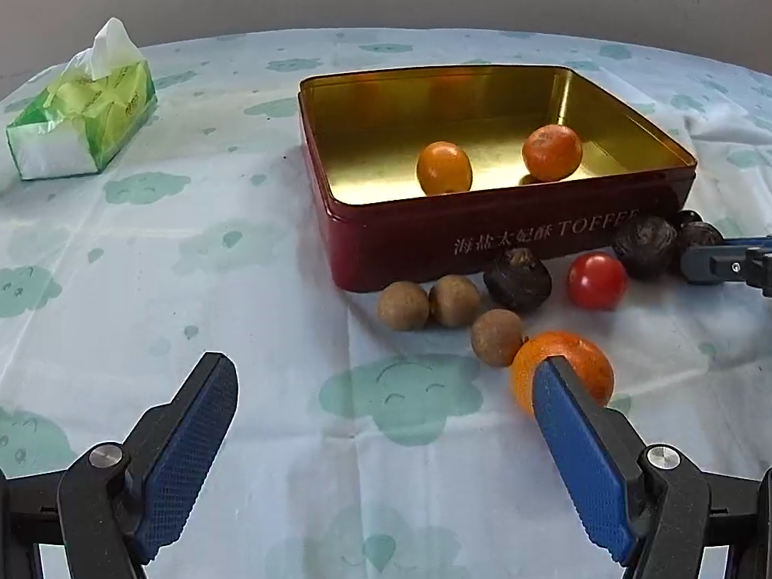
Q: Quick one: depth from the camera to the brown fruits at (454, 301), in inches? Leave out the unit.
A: 8.2
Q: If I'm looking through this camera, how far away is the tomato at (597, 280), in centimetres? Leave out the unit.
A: 21.5
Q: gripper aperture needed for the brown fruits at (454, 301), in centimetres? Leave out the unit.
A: 2.4
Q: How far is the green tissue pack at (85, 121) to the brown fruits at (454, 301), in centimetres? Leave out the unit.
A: 30.7
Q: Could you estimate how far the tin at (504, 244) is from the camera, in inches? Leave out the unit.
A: 9.6
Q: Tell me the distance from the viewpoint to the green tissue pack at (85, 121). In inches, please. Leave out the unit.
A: 12.2
